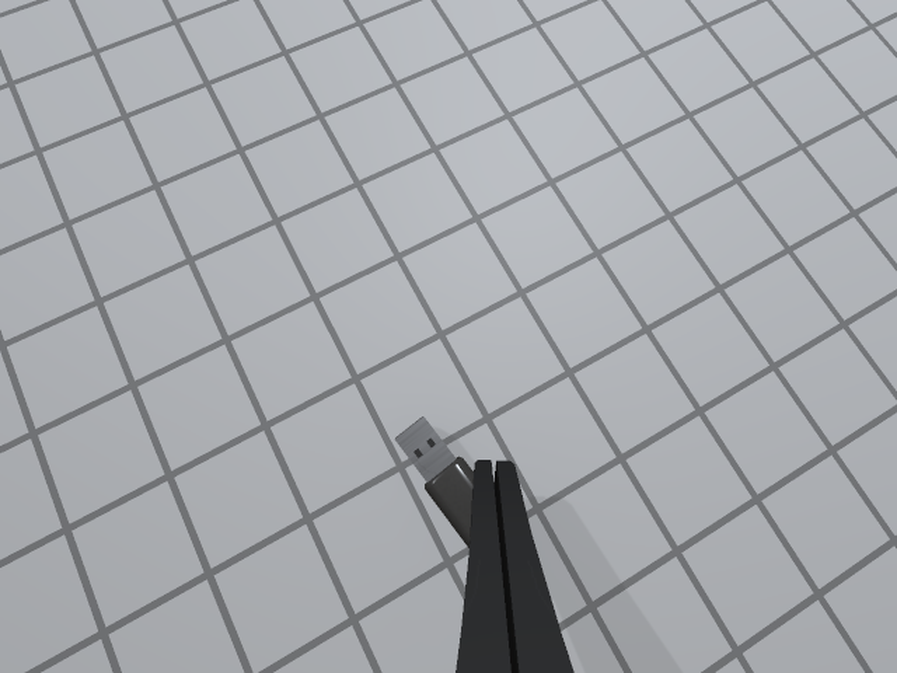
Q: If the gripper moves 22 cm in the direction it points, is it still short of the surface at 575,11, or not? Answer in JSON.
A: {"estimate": false}
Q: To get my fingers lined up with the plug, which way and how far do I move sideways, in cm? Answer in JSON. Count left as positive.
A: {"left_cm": 1.1}
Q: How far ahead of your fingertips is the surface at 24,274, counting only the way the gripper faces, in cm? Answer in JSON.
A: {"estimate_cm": 3.8}
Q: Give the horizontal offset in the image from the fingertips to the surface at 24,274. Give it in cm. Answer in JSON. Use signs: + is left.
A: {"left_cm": 11.4}
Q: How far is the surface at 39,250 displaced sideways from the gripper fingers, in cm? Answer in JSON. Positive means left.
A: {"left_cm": 11.2}
